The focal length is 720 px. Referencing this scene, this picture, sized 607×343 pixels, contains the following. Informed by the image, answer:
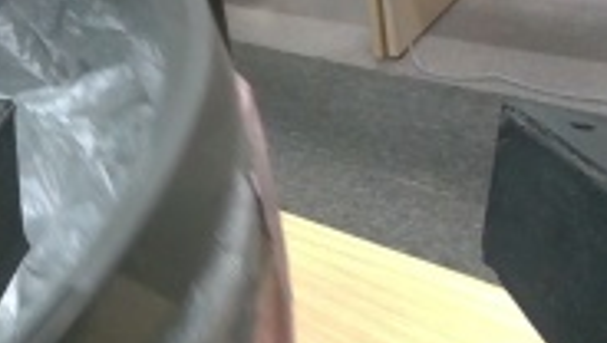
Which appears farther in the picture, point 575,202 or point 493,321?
point 493,321

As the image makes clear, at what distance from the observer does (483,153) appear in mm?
1556

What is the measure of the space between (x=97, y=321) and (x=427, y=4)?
1.965 meters

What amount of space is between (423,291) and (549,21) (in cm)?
162.9

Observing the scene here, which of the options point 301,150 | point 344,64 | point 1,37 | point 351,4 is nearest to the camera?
point 1,37

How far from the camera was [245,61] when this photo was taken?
2010 mm

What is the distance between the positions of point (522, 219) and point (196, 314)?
0.191 ft

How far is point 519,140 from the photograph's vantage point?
9.6cm

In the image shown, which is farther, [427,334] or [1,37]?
[427,334]

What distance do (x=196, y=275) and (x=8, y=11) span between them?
155mm

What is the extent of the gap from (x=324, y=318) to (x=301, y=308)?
17 millimetres

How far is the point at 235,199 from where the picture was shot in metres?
0.140

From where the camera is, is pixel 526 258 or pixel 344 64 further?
pixel 344 64

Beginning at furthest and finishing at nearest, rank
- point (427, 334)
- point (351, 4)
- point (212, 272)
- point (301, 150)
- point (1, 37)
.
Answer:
point (351, 4) > point (301, 150) > point (427, 334) > point (1, 37) > point (212, 272)

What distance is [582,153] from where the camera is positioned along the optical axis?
0.087 meters

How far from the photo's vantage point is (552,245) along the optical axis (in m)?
0.092

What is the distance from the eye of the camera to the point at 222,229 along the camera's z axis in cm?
13.6

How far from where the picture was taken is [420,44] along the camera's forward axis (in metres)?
1.932

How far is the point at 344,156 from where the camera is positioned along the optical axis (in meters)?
1.610

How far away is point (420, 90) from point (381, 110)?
11.9 centimetres

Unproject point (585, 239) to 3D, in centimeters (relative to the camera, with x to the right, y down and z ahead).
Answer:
(3.1, 0.7, 8.6)

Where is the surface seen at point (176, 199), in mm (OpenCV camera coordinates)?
(-19, 4, 106)

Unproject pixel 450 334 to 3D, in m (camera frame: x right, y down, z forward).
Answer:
(0.081, 0.091, 0.438)
